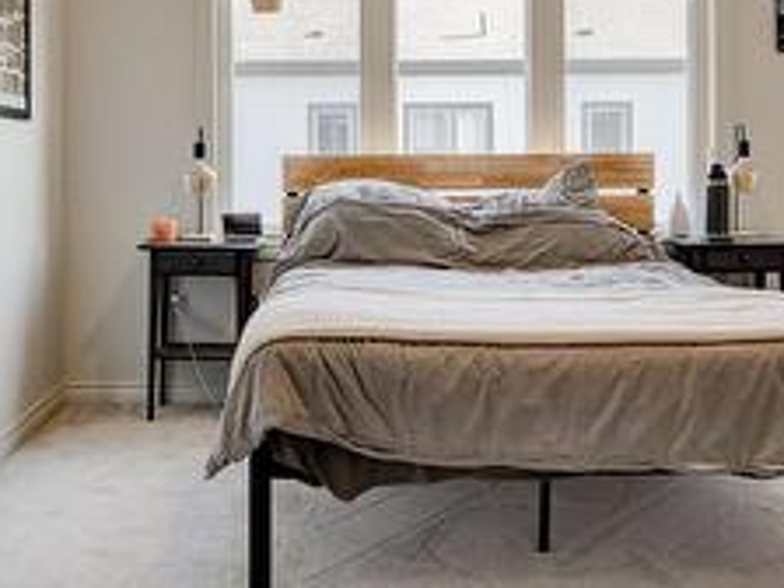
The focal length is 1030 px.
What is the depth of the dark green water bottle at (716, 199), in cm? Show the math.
Opposite edges: (718, 160), (717, 238)
Physical size ~ 32.3 cm
Size in pixels = sqrt((718 - 717)**2 + (238 - 160)**2) = 78 px
Depth = focal length * physical size / size in pixels = 1030 * 32.3 / 78 = 426.5 cm
